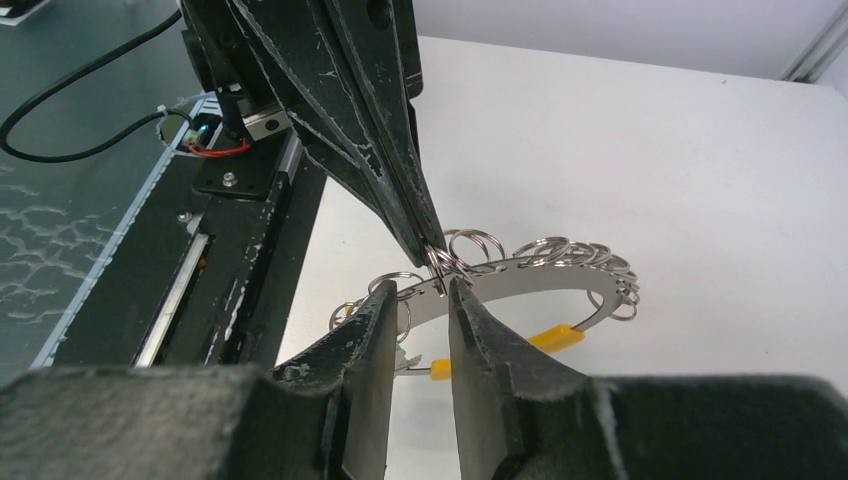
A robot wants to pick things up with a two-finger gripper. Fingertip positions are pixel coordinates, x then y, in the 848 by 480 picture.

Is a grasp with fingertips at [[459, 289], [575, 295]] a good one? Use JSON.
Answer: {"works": false, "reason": "too_narrow"}

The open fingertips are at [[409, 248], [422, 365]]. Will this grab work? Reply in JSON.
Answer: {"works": false, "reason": "off_balance"}

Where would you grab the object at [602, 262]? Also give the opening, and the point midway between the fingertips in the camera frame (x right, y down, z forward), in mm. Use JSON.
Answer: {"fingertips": [[472, 246], [617, 358]], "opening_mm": 74, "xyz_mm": [47, 24, 180]}

